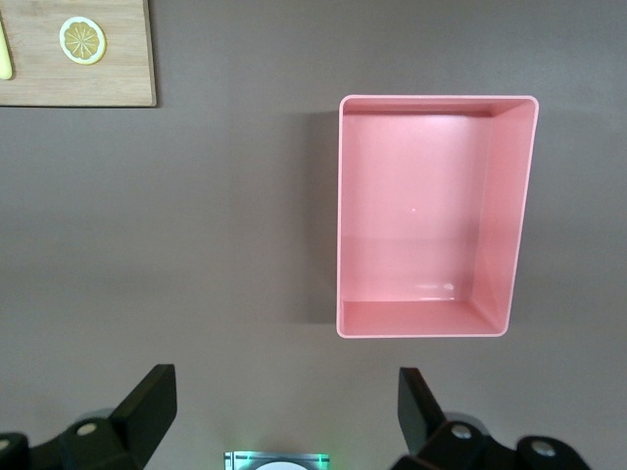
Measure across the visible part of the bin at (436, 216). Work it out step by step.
Real span ≈ 25.4 cm
Edge pixels: (337, 216), (523, 218)
Apparent span = √((523 − 337)² + (218 − 216)²) = 186 px
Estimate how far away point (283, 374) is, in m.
0.654
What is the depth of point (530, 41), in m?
0.522
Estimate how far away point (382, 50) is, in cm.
52.4
